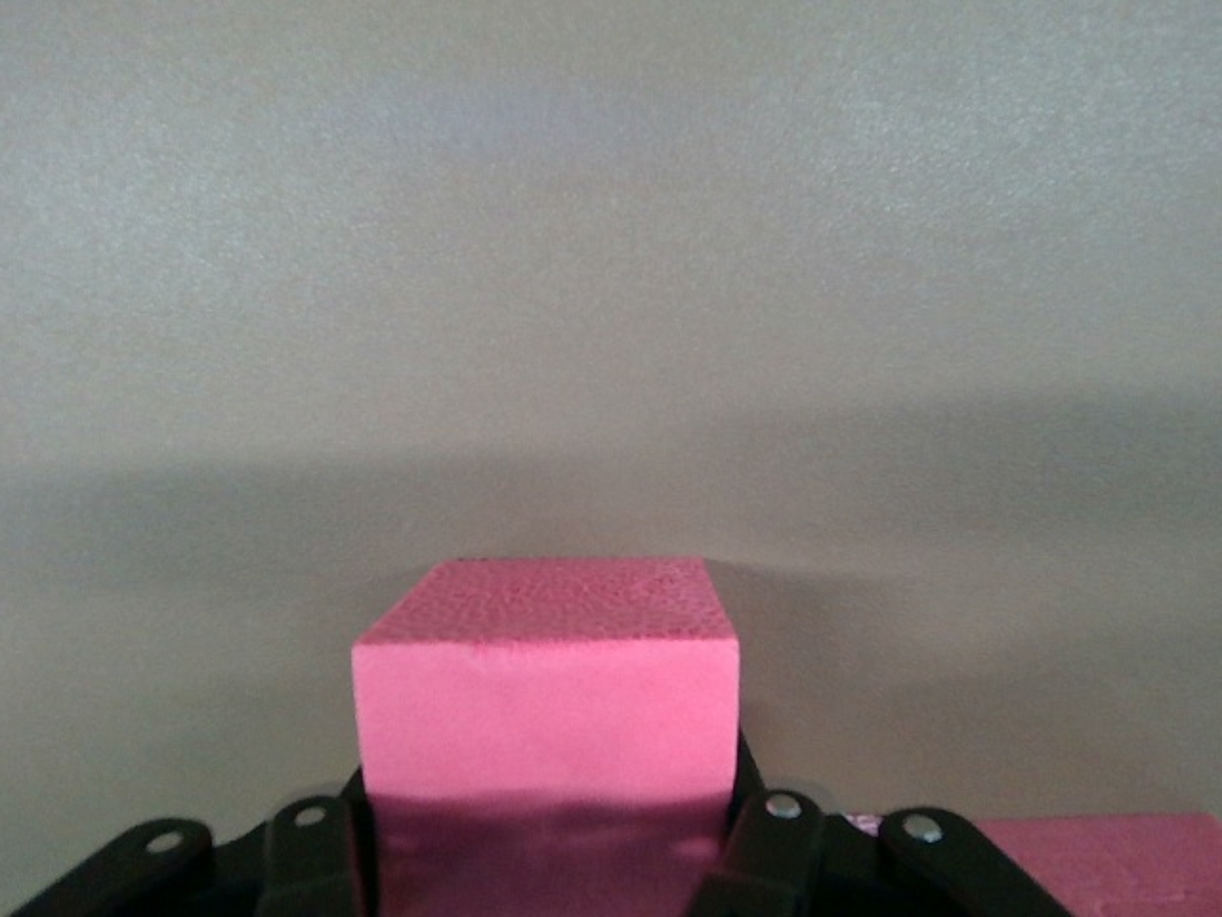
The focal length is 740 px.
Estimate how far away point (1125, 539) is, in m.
0.166
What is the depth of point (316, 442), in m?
0.172
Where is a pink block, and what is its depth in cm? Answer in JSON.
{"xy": [548, 702], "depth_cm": 11.1}
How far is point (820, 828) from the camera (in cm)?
10.8
